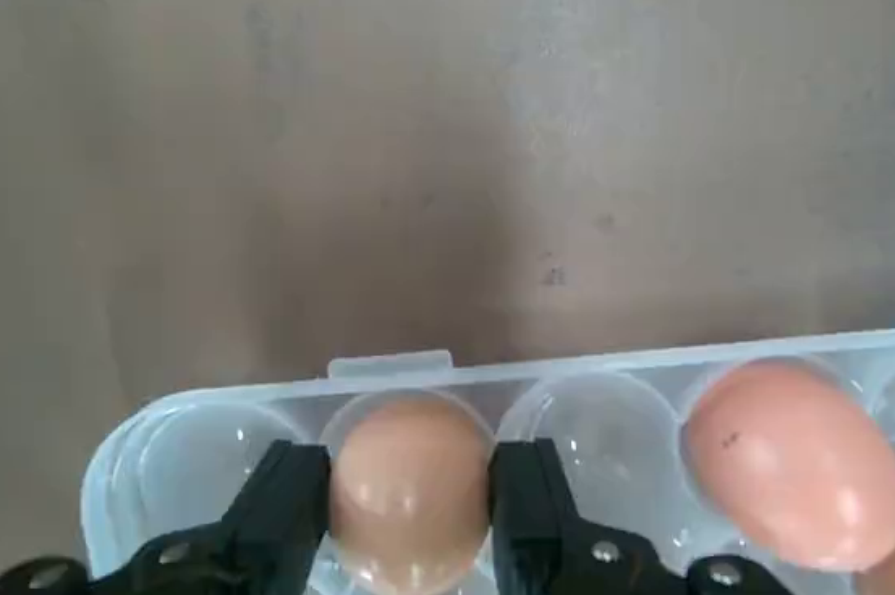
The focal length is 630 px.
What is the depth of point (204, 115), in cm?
17.6
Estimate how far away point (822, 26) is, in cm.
16.8
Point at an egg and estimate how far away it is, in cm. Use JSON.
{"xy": [795, 463], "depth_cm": 14.1}
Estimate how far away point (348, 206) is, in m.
0.179
